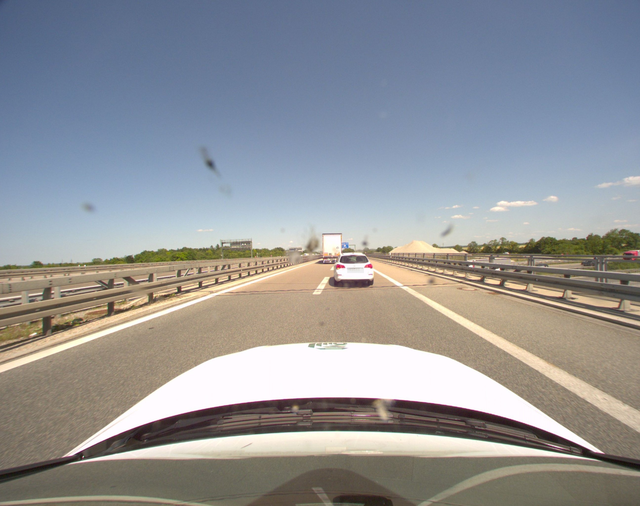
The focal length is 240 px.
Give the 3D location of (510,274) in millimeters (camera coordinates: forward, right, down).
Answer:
(8521, 6602, 802)

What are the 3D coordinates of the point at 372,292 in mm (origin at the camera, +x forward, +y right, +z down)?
(8777, 1765, 1484)

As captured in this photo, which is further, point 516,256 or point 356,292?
point 516,256

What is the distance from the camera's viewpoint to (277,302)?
289 inches

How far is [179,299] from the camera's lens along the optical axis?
7.62m

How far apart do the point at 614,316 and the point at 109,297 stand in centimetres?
1117

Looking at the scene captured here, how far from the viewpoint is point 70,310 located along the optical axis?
4.86 m

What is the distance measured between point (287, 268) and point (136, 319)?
16.5m

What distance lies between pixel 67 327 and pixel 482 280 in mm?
13752

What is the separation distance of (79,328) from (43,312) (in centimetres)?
76

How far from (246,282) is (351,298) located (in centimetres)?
677

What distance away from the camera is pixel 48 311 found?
4558mm

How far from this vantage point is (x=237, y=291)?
943 centimetres

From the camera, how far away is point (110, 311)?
6.17 m

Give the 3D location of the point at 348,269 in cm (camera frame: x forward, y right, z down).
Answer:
(956, 94, 69)

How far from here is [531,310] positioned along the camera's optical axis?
580 cm

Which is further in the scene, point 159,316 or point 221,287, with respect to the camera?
point 221,287

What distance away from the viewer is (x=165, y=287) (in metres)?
7.55

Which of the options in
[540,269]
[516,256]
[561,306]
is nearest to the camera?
[561,306]

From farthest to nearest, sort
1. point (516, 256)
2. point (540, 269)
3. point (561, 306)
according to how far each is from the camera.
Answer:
1. point (516, 256)
2. point (540, 269)
3. point (561, 306)

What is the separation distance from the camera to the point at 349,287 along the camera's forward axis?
400 inches

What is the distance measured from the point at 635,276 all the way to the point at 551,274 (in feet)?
11.7

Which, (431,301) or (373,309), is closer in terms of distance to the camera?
(373,309)
